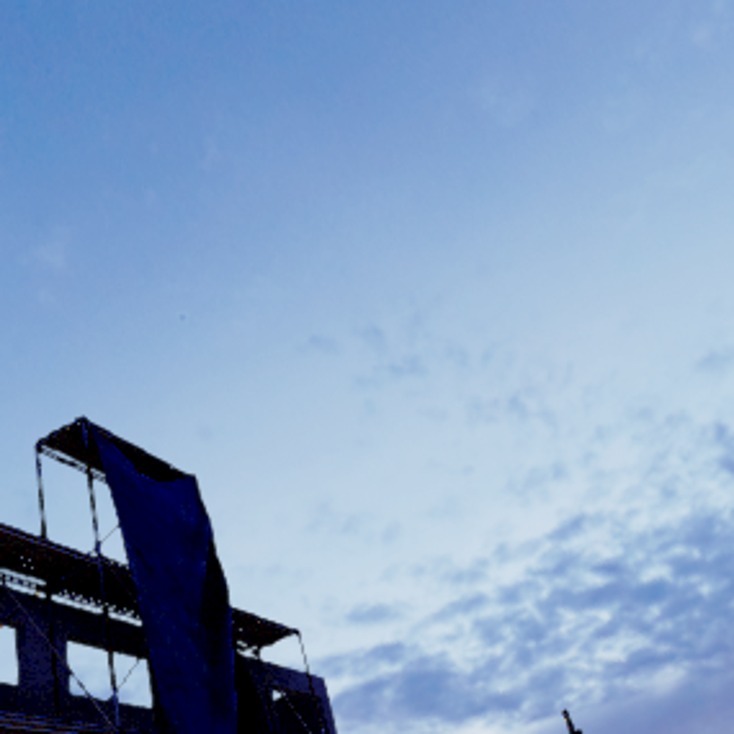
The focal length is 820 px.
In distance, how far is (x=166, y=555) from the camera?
20.1 meters

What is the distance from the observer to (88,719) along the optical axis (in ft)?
76.2

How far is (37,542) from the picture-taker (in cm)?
1720

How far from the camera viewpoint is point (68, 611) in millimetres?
19211

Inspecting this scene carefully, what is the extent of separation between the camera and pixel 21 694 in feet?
55.8

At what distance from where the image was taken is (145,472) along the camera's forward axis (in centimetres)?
2341

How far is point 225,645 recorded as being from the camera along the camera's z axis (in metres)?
19.7

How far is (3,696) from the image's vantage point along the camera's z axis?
21316 mm

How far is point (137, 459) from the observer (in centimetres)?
2288
